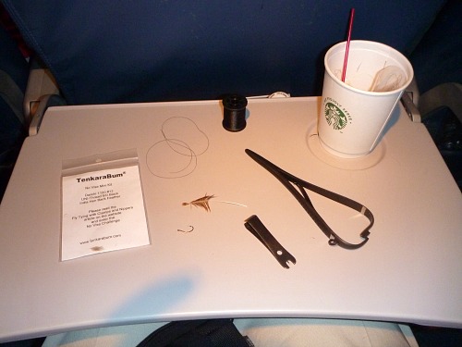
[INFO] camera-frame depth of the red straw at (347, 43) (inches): 15
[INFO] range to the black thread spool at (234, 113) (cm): 40
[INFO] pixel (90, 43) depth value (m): 0.43
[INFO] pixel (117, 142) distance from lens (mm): 411
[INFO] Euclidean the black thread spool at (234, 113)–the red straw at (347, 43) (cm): 12
